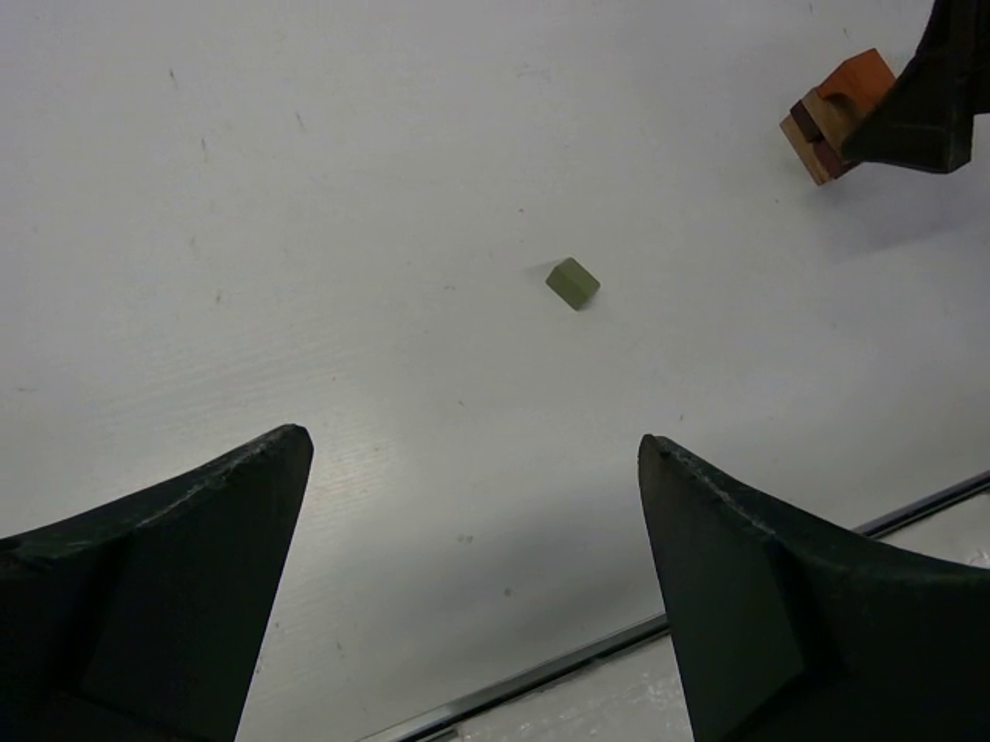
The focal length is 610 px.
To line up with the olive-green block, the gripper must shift right.
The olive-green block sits 15.8 inches from the camera.
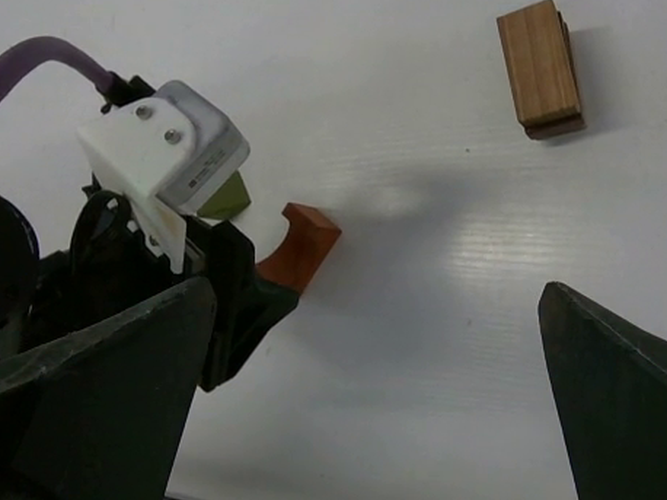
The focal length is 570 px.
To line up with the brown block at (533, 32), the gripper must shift right.
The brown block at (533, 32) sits 11.5 inches from the camera.
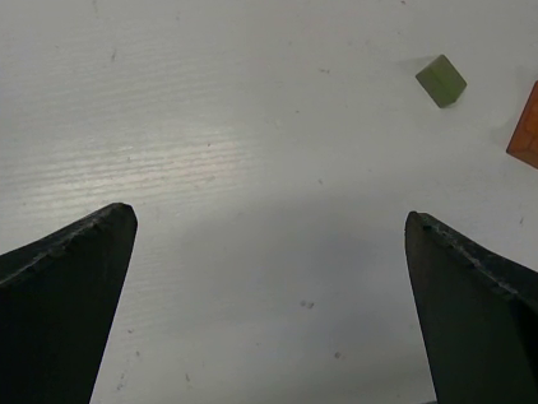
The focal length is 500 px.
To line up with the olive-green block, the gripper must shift right.
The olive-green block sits 13.8 inches from the camera.
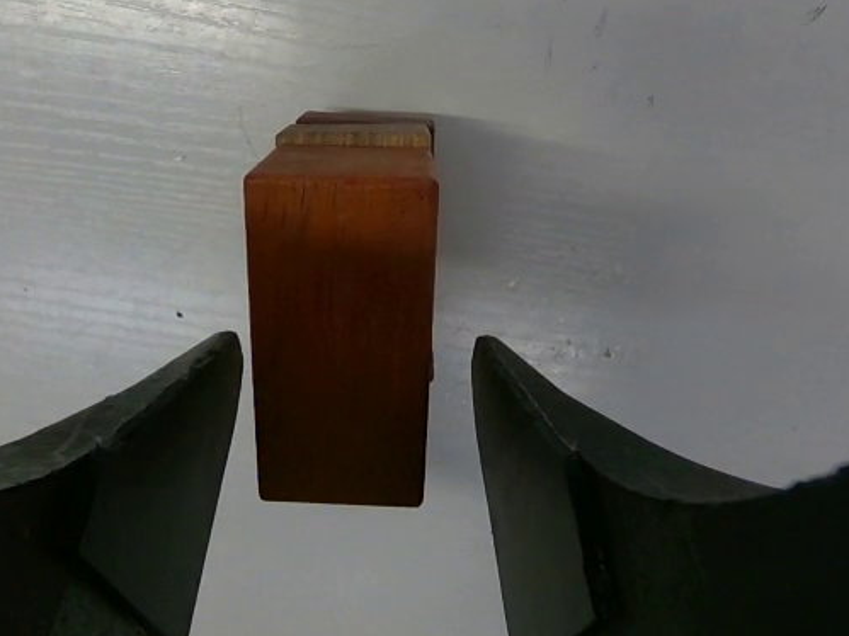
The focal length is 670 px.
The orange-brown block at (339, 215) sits 4.0 inches from the camera.
